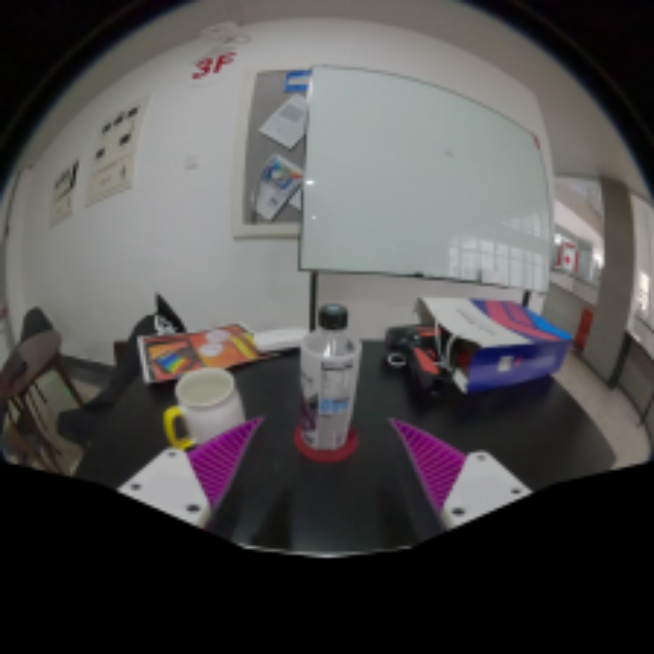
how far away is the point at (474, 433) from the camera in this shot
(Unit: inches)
around 13 in
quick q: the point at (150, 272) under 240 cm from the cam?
yes
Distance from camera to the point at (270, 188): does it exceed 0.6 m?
yes
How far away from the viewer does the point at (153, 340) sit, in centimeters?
around 51 cm
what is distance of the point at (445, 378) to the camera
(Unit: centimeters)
around 41 cm
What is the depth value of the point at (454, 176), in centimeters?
around 75 cm
